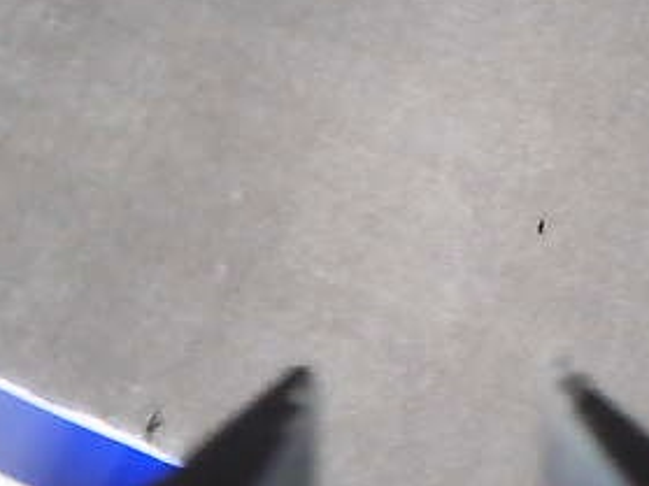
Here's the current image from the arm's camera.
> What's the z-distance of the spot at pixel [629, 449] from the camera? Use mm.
106 mm.
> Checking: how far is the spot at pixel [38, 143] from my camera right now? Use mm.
450 mm.
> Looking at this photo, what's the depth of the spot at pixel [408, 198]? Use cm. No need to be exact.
41 cm.
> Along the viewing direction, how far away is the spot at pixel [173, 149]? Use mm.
436 mm.
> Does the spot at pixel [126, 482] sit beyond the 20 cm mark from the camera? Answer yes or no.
Yes.
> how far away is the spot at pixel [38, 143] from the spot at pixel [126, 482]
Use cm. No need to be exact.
15 cm.
